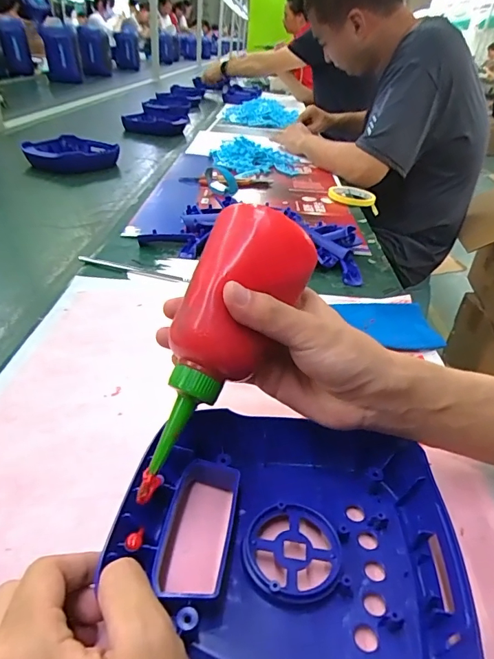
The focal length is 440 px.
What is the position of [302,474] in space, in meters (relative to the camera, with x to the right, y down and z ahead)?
(0.038, 0.101, 0.303)

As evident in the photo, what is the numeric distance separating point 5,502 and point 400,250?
3.799ft

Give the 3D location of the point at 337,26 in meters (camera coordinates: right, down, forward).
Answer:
(0.218, -0.730, 1.051)

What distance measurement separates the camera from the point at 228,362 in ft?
0.794

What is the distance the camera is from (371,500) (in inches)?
11.25

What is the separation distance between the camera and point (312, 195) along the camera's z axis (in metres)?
0.890

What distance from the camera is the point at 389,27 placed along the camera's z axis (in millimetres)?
1082

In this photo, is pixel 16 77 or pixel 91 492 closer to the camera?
pixel 91 492

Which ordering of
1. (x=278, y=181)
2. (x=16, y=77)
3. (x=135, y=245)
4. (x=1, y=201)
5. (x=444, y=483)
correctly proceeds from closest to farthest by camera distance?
(x=444, y=483) < (x=135, y=245) < (x=1, y=201) < (x=278, y=181) < (x=16, y=77)

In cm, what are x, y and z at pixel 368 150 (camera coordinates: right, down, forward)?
(27.0, -39.9, 97.2)

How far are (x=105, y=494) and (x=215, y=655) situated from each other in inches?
4.55

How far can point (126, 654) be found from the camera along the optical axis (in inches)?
6.10

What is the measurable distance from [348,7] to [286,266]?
1.063m

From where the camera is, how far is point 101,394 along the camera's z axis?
1.182 ft

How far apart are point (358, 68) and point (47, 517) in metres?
1.258

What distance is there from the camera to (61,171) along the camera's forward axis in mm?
950

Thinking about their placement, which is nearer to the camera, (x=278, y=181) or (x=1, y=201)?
(x=1, y=201)

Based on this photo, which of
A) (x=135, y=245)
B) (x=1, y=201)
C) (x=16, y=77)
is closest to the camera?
(x=135, y=245)

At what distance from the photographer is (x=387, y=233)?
1177 millimetres

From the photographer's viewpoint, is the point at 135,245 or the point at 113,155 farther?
the point at 113,155

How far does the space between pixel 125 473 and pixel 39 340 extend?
0.191 m

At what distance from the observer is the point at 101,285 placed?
1.689 ft

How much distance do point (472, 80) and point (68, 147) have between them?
950 mm
